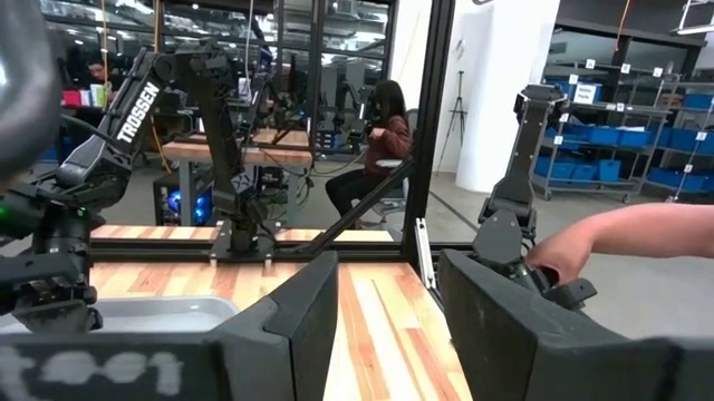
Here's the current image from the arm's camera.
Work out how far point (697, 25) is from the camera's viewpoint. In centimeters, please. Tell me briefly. The z-distance from the camera to point (697, 25) is 456.7 cm.
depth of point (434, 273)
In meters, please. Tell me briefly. Point (434, 273) is at a depth of 0.752 m.
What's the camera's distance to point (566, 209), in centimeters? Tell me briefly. The estimated depth of point (566, 209) from the camera is 424.8 cm.
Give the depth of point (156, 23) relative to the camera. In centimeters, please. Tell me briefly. The range from the camera to point (156, 23) is 378.1 cm.
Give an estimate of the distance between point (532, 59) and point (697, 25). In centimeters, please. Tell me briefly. Point (697, 25) lies at a distance from point (532, 59) of about 228.5 cm.
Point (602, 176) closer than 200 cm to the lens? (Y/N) N
